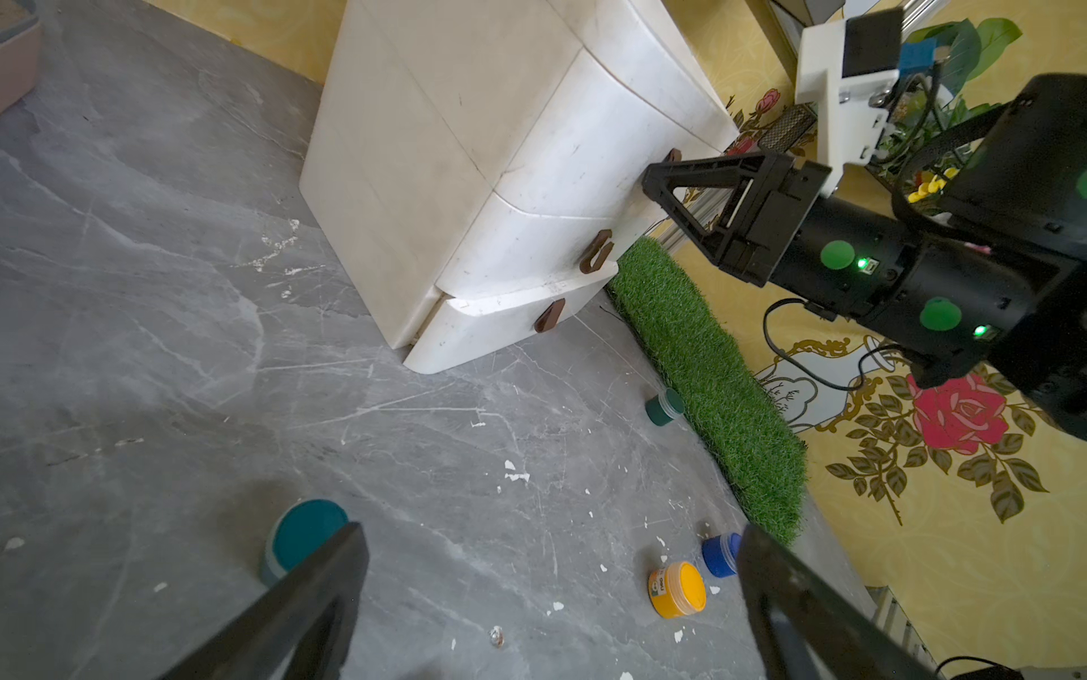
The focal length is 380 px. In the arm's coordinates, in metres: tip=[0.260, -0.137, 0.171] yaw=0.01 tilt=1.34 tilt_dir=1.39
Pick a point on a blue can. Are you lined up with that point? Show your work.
Blue can: pixel (722, 546)
Spot straight below the gripper: (341, 645)
Gap right in the image ~ 0.323 m
Gap up in the image ~ 0.096 m
Image right, in the arm's axes = (cos(yaw), sin(yaw)) = (cos(0.01), sin(0.01)) = (1.000, 0.010)
Image up, in the arm's axes = (-sin(yaw), cos(yaw)) = (-0.010, 1.000)
Move = gap right * image right + gap up * image up = 0.323 * (1.000, 0.010) + 0.096 * (-0.010, 1.000) = (0.322, 0.099) m
Goal = tip + move = (0.260, -0.137) + (0.322, 0.099) = (0.582, -0.038) m
Distance to move = sqrt(0.322**2 + 0.099**2) = 0.337 m
Lined up (within 0.02 m)? 0.337 >= 0.02, so no
